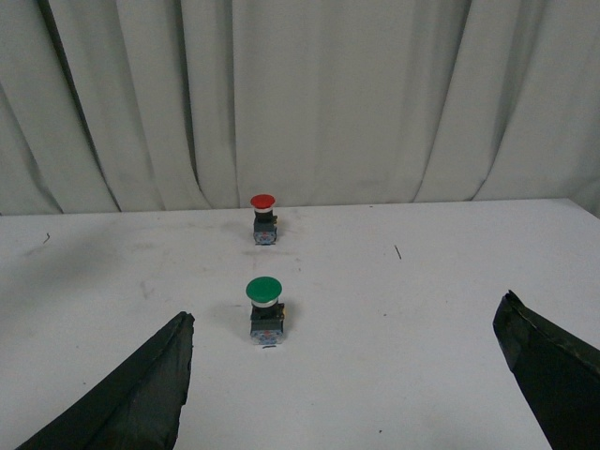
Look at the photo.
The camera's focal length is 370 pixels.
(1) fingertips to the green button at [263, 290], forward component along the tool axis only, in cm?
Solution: 23.8 cm
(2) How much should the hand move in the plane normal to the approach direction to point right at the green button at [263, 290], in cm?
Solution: left: 4.8 cm; down: 18.7 cm
